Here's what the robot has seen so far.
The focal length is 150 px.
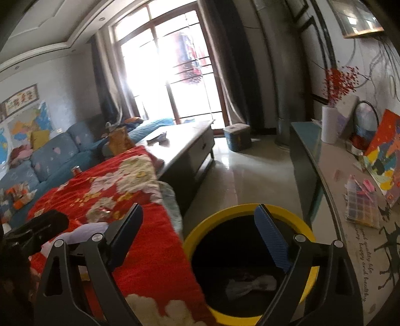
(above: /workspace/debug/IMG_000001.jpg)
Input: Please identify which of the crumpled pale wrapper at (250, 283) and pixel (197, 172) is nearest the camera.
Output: The crumpled pale wrapper at (250, 283)
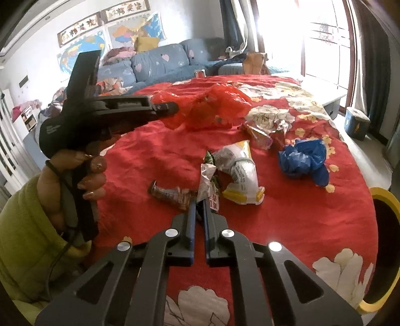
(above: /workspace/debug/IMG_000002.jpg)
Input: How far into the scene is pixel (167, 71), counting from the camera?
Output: 85.5 inches
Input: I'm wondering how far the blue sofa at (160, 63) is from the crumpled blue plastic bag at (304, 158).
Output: 103.7 inches
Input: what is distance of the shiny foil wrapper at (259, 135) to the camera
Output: 8.8 inches
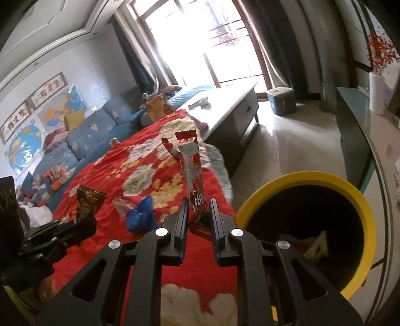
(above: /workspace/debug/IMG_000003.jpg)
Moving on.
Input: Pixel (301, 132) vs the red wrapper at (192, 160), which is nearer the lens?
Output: The red wrapper at (192, 160)
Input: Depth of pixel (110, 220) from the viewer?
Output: 11.3 inches
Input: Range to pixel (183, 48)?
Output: 77.4 inches
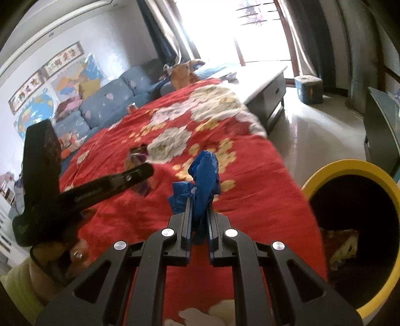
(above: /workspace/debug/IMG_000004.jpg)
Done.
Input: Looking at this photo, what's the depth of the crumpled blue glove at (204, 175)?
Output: 4.5 inches
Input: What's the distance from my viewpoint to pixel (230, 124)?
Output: 10.0 inches
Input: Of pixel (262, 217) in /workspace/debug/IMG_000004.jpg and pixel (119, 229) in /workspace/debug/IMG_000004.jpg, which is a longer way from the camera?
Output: Pixel (119, 229) in /workspace/debug/IMG_000004.jpg
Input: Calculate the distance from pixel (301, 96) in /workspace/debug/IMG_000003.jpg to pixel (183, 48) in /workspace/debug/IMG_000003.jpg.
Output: 75.0 inches
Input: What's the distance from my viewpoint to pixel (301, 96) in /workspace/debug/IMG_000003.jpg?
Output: 54.4 inches
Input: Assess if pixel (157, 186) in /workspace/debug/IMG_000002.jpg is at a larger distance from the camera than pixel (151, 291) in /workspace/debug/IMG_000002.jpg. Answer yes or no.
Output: Yes
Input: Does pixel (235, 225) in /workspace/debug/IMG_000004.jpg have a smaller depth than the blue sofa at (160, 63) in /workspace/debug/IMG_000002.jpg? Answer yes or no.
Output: Yes
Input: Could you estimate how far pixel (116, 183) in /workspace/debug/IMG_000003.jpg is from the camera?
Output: 15.7 inches
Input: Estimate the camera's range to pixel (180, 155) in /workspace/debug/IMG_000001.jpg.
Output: 38.3 inches
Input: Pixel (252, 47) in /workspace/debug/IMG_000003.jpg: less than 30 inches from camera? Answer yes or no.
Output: No
